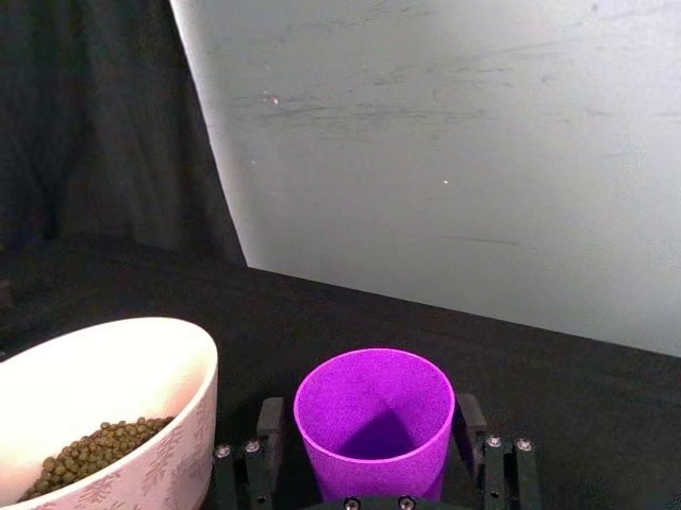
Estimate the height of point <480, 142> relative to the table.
It's 68 millimetres up.
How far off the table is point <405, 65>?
Its height is 178 millimetres.
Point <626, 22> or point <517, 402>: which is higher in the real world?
Point <626, 22> is higher.
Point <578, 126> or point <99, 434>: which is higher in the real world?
It's point <578, 126>.
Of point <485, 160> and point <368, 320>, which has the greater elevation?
Point <485, 160> is higher.
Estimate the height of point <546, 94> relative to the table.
Its height is 127 millimetres.
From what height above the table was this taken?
It's 228 millimetres up.
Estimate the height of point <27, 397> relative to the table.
Its height is 77 millimetres.
